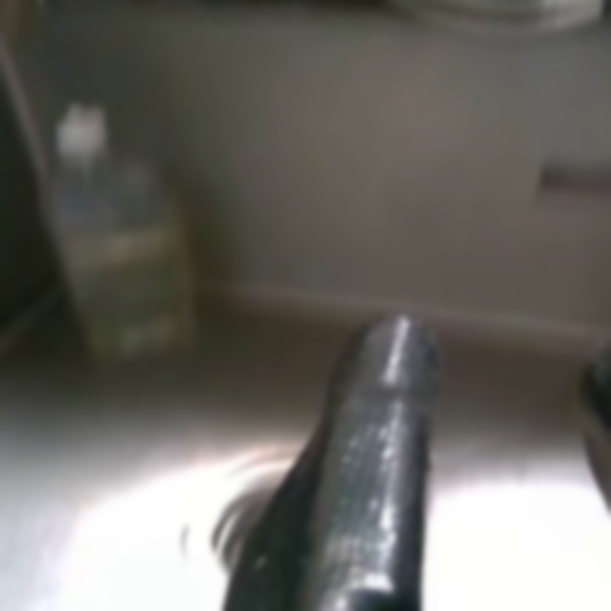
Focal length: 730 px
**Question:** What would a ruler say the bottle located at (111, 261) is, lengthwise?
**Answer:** 17.4 cm.

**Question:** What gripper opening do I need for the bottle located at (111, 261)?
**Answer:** 8.2 cm.

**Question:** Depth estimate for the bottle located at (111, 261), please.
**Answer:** 48.2 cm.

